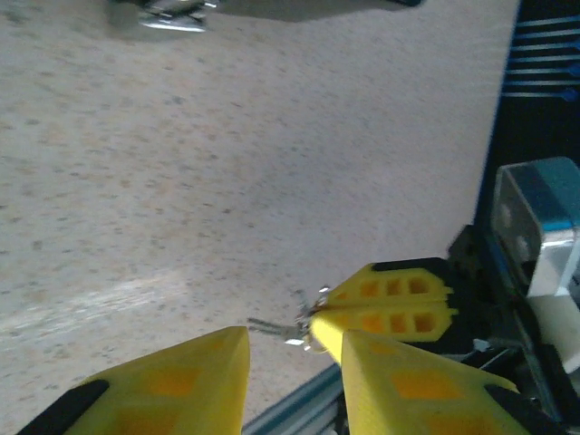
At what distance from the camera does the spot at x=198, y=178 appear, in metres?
About 0.21 metres.
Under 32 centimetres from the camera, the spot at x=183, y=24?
yes
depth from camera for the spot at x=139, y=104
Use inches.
Somewhere near 7 inches.
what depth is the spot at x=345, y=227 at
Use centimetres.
About 34 centimetres from the camera.
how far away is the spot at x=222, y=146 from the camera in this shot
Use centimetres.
22 centimetres, roughly.
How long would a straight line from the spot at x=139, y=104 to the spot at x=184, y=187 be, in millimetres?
roughly 50 millimetres
